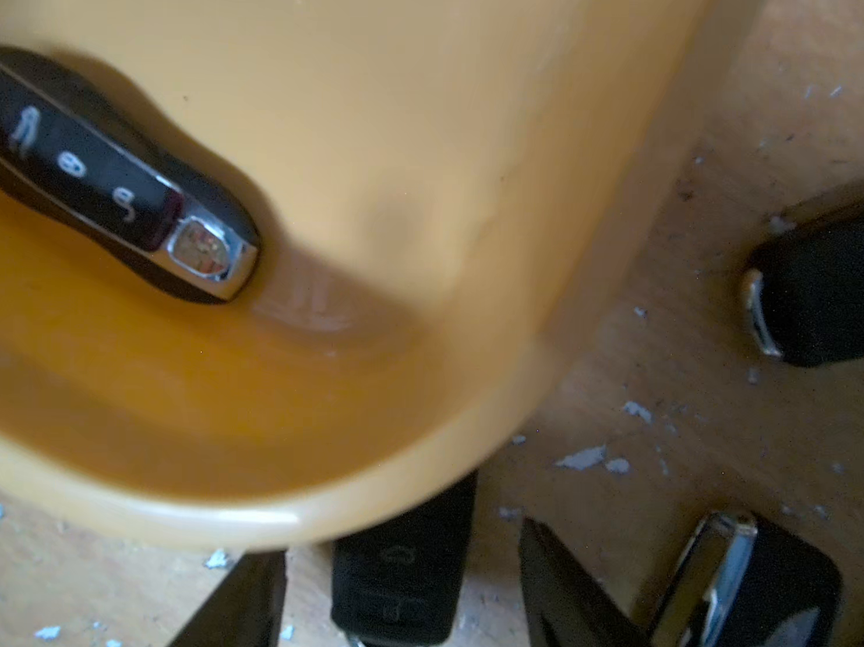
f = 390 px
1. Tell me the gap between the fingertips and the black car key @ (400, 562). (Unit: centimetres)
0.4 centimetres
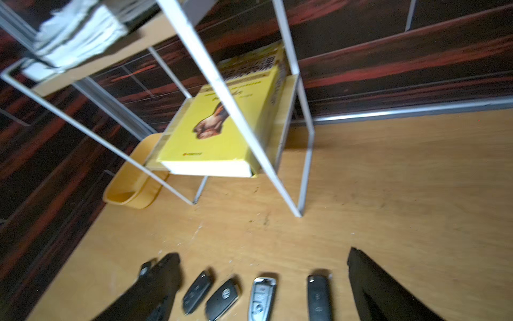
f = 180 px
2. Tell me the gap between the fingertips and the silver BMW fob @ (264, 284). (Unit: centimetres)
25.2 centimetres
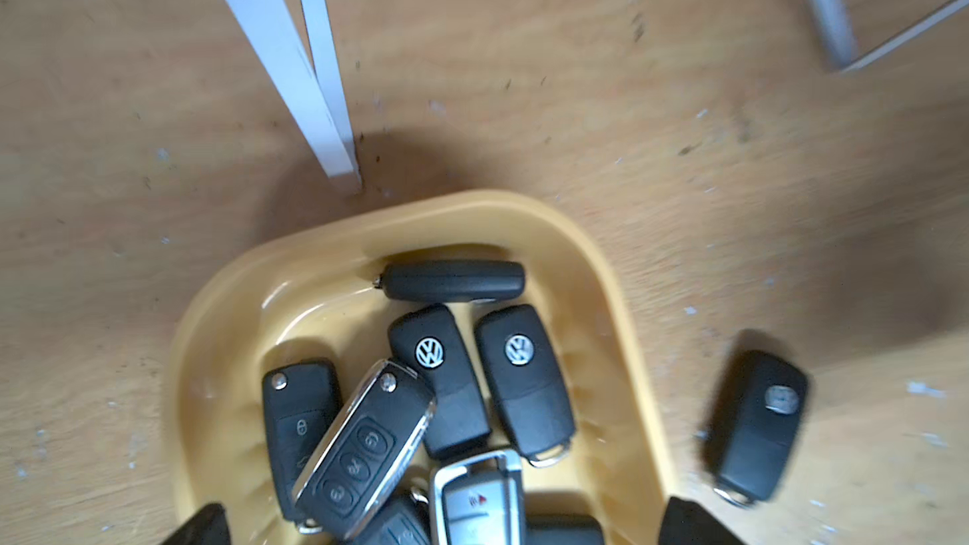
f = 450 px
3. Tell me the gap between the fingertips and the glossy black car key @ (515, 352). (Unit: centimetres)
11.4 centimetres
